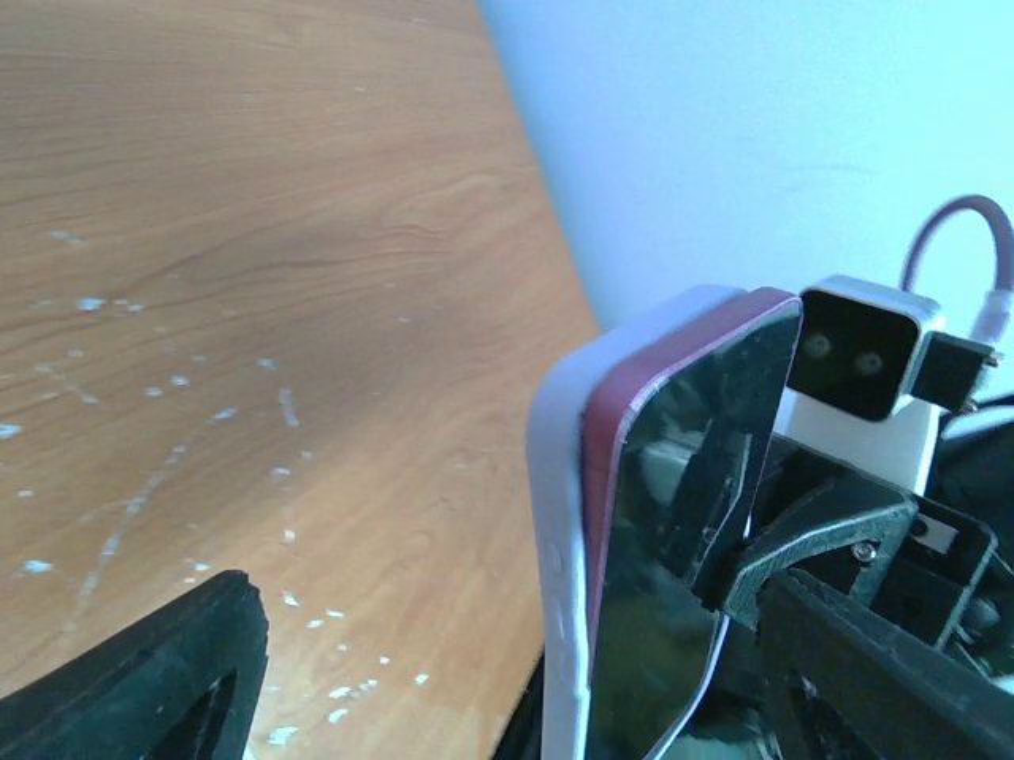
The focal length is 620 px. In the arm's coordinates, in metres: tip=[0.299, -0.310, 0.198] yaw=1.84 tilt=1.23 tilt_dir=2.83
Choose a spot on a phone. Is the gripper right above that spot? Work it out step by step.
Phone: pixel (682, 523)
Spot straight below the gripper: left of the image
Gap right in the image ≈ 0.053 m
Gap up in the image ≈ 0.023 m
Image right, in the arm's axes = (cos(yaw), sin(yaw)) = (cos(1.84), sin(1.84)) = (-0.266, 0.964)
Image up, in the arm's axes = (-sin(yaw), cos(yaw)) = (-0.964, -0.266)
Move = gap right × image right + gap up × image up = 0.053 × (-0.266, 0.964) + 0.023 × (-0.964, -0.266) = (-0.036, 0.045) m
Goal = tip + move = (0.299, -0.310) + (-0.036, 0.045) = (0.263, -0.265) m
Distance to move = √((-0.036)² + 0.045²) = 0.058 m
Lined up (within 0.02 m)? 0.058 ≥ 0.02, so no
